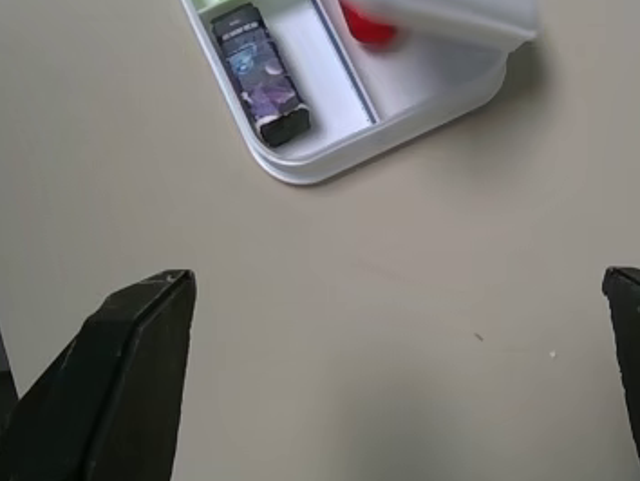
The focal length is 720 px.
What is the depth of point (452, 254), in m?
0.205
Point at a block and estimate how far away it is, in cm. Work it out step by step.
Position in the image: (259, 73)
Edge pixels: (226, 13), (291, 140)
Span in the image = √((291 − 226)² + (140 − 13)²) = 143 px
Physical span ≈ 4.5 cm
Distance = focal length × physical span / span in the image = 720 × 4.5 / 143 = 22.7 cm
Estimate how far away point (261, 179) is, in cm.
21.8
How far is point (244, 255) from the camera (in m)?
0.213
